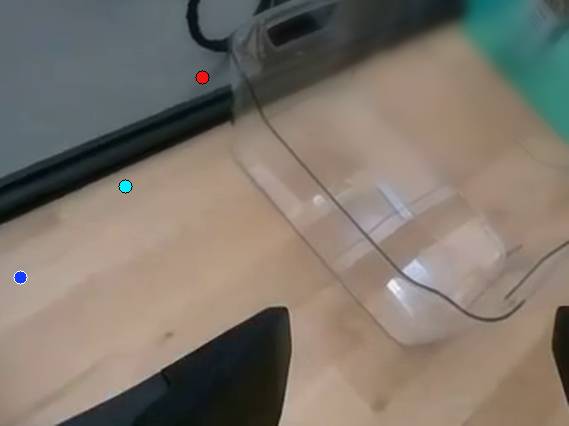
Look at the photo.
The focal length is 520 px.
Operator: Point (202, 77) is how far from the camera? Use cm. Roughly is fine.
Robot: approx. 157 cm
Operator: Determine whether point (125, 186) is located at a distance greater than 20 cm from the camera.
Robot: yes
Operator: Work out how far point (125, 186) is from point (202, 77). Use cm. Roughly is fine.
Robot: approx. 122 cm
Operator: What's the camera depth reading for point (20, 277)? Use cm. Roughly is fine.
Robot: approx. 36 cm
